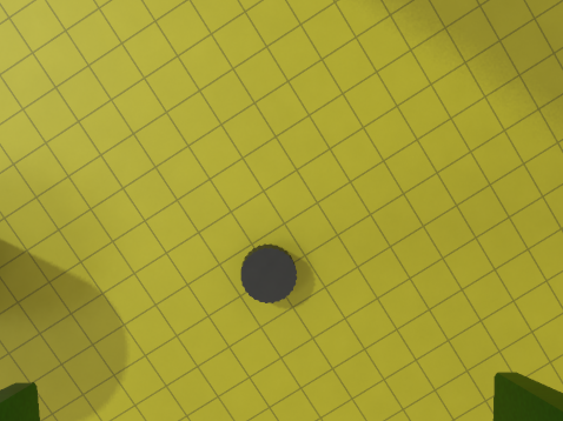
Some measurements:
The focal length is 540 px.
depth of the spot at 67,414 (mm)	255
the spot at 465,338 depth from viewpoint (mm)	261
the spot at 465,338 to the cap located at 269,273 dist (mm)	101
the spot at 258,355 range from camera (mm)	257
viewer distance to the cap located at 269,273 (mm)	242
